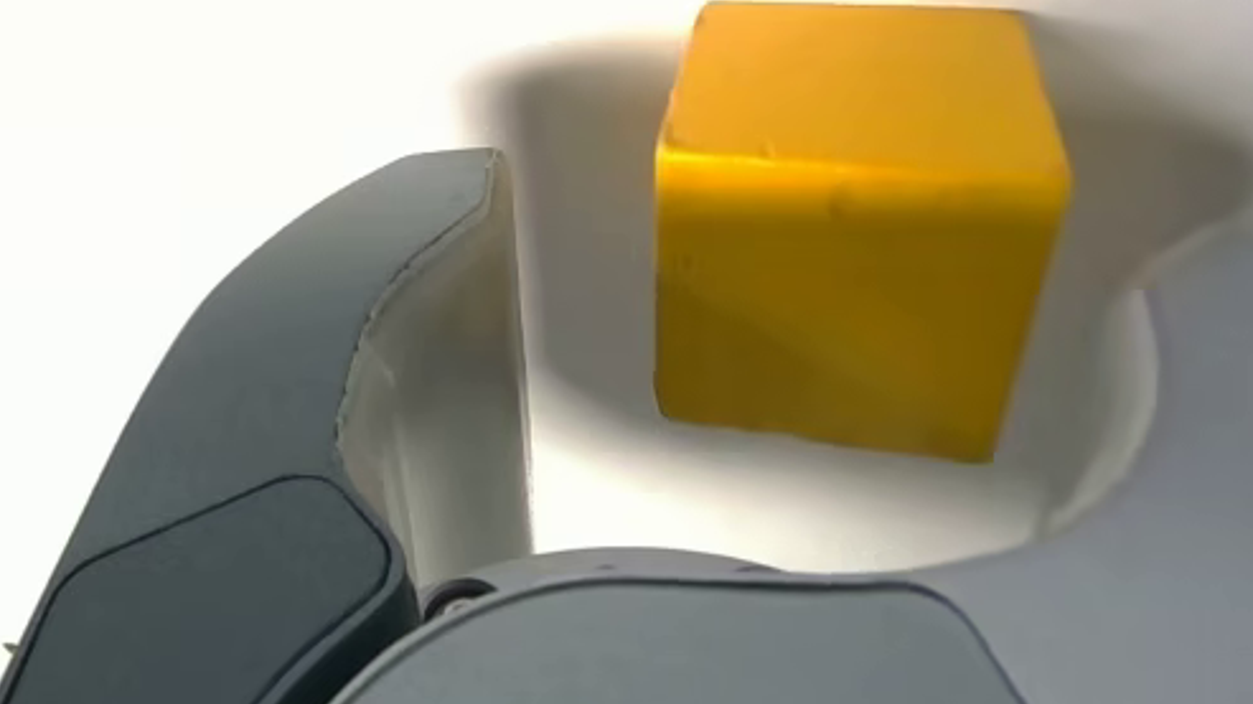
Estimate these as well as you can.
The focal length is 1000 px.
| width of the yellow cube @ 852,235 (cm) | 3.9 |
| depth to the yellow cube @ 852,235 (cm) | 10.0 |
